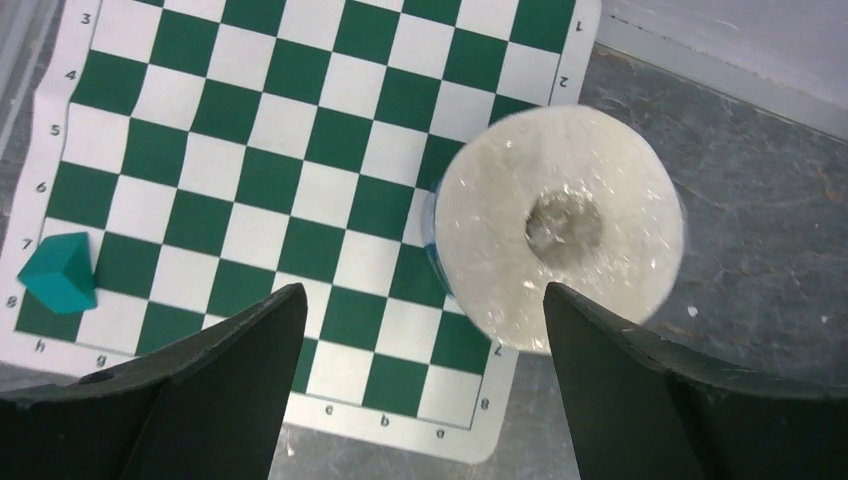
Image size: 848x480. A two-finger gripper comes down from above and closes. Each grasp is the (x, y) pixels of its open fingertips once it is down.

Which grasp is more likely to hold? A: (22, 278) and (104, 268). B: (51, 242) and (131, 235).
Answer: A

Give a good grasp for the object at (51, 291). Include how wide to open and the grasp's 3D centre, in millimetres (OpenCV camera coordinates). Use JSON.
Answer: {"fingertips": [[2, 290], [124, 256]], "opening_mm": 74, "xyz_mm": [-227, 19, 265]}

